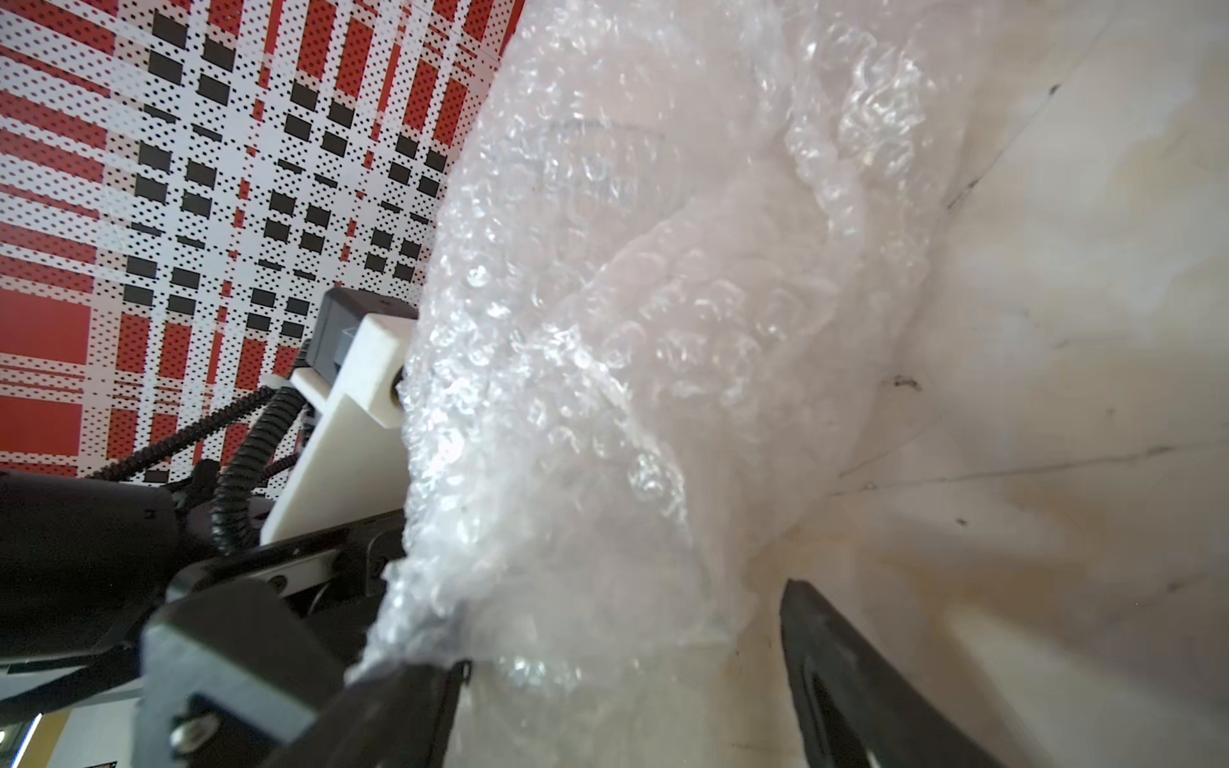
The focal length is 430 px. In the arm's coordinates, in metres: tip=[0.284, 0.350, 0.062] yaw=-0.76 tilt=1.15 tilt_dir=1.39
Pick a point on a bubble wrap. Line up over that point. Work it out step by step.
Bubble wrap: pixel (689, 217)
Spot straight below the gripper: (758, 613)
Gap right in the image ~ 0.038 m, after correcting for the viewing angle (in raw pixels, the point is left of the landing spot)
Gap up in the image ~ 0.073 m
Image right, in the arm's axes = (cos(yaw), sin(yaw)) = (cos(-0.76), sin(-0.76)) = (0.725, -0.689)
Image up, in the arm's axes = (-sin(yaw), cos(yaw)) = (0.689, 0.725)
Move = gap right * image right + gap up * image up = 0.038 * (0.725, -0.689) + 0.073 * (0.689, 0.725) = (0.078, 0.027) m
Goal = tip + move = (0.284, 0.350) + (0.078, 0.027) = (0.362, 0.377) m
Length of the move = sqrt(0.078**2 + 0.027**2) = 0.083 m
Already lined up (within 0.02 m)? 0.083 >= 0.02, so no
